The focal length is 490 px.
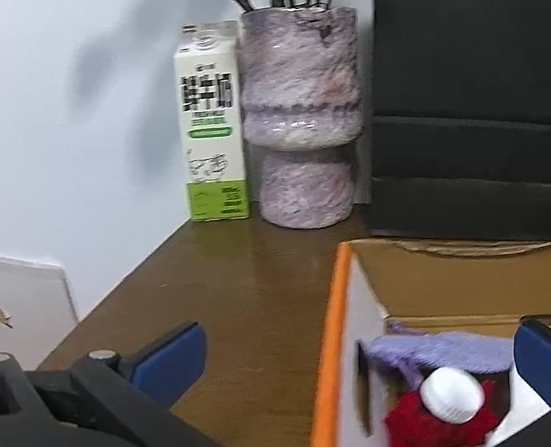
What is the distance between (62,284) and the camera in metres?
0.857

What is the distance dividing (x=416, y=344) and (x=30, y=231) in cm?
80.8

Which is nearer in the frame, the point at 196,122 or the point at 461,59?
the point at 461,59

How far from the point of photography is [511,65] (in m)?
0.412

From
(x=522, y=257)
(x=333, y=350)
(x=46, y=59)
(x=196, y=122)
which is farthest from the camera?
(x=46, y=59)

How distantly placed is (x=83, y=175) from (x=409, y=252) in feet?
1.966

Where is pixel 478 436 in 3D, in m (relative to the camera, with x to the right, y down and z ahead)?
(0.093, 0.104, 0.200)

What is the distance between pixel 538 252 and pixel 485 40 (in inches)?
8.94

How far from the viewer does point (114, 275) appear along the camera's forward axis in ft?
2.655

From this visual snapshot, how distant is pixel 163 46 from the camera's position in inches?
24.83

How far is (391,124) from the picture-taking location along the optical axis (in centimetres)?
46.7

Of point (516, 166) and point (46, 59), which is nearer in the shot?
point (516, 166)

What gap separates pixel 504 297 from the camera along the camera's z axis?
0.325m

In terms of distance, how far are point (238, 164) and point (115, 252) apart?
34.6cm

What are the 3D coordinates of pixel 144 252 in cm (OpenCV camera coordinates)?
(-21.4, 4.7, 76.9)

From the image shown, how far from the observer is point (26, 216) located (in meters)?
0.832

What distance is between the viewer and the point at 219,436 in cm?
26.7

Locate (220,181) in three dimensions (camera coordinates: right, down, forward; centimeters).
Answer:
(-6.5, -4.8, 56.7)

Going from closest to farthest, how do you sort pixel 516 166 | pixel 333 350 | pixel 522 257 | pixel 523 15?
pixel 333 350, pixel 522 257, pixel 523 15, pixel 516 166

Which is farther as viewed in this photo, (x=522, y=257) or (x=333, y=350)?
(x=522, y=257)

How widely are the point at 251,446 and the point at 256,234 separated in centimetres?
30.5

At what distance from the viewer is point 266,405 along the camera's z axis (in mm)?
291

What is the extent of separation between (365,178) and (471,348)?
352 mm
